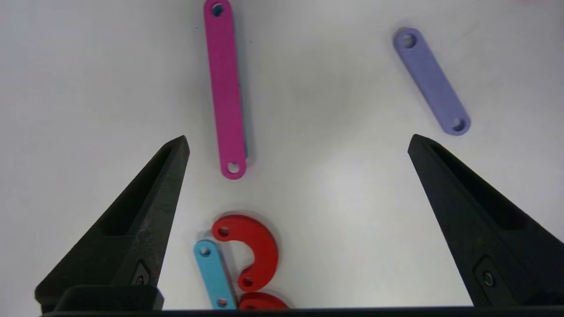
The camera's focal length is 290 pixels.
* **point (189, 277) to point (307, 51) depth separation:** 1.8 inches.
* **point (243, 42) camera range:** 8.4 inches.
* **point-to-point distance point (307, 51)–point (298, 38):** 0.5 inches.
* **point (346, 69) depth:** 8.3 inches.
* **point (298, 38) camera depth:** 8.3 inches.
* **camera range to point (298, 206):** 9.3 inches.
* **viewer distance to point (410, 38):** 7.9 inches.
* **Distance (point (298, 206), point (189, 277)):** 4.8 inches.
